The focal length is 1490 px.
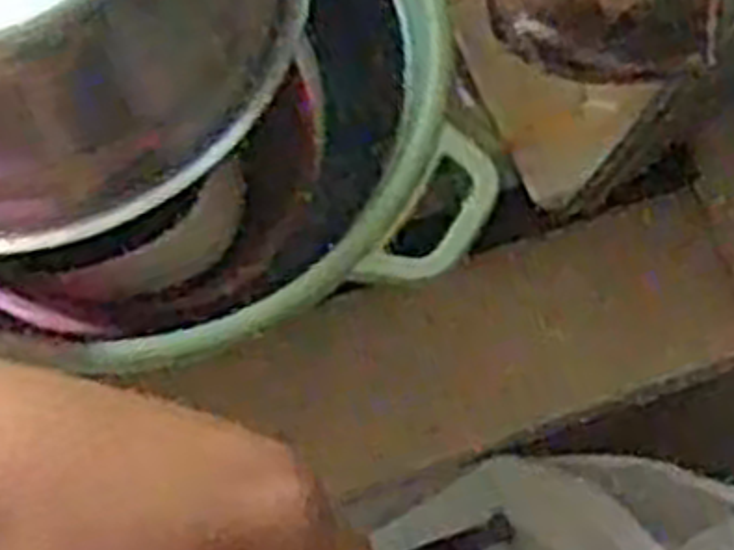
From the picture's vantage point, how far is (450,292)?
25.38 inches

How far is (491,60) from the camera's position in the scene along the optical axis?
0.595 m

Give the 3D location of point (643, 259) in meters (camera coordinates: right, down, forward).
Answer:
(0.115, -0.006, 0.631)

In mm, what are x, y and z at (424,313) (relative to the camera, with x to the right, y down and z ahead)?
(25, 17, 645)

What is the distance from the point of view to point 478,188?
1.653ft

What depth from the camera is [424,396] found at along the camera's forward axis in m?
0.641

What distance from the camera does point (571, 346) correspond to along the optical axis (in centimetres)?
63.3

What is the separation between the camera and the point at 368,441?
2.099 feet

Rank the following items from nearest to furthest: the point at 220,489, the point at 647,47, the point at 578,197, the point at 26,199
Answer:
the point at 220,489 < the point at 647,47 < the point at 26,199 < the point at 578,197

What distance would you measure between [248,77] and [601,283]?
22.0 cm

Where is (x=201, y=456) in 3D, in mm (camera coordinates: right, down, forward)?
(-39, 43, 346)

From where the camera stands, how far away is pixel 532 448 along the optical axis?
644 mm

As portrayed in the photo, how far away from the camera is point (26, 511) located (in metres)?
0.332

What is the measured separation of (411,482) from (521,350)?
0.240ft

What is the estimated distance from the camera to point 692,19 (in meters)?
0.388

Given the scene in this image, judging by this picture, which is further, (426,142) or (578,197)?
(578,197)

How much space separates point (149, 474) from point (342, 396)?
0.305m

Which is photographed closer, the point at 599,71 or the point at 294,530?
the point at 294,530

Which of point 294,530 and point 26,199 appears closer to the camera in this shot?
point 294,530

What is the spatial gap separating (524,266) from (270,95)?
7.88 inches

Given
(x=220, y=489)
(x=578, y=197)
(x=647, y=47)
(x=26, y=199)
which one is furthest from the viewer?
(x=578, y=197)

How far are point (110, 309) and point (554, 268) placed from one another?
7.98 inches

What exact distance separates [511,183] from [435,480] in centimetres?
13.1
